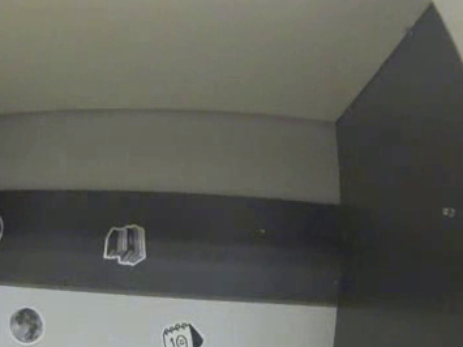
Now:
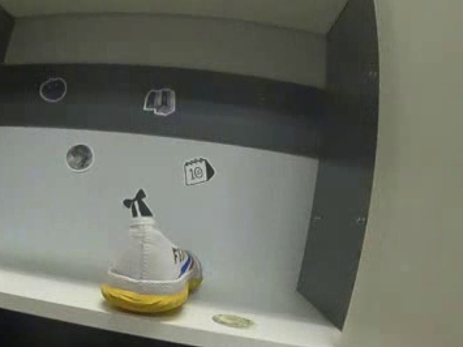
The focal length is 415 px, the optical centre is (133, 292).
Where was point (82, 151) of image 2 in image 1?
[29, 318]
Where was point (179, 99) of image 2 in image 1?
[149, 241]
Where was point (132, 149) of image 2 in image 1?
[93, 313]
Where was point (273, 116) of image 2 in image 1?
[277, 255]
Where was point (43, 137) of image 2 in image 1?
out of view
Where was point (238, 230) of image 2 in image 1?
out of view
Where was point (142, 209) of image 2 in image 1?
out of view
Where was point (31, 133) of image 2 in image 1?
out of view
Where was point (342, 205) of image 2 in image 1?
out of view
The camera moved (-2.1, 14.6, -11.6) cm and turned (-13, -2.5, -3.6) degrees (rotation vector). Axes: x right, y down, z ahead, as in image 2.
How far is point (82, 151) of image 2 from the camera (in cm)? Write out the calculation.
Same point in image 1: (29, 318)
Lens distortion: too large to triangulate
Depth: about 54.5 cm
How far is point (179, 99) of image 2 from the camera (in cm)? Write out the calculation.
Same point in image 1: (149, 241)
Lens distortion: too large to triangulate
Depth: about 50.6 cm
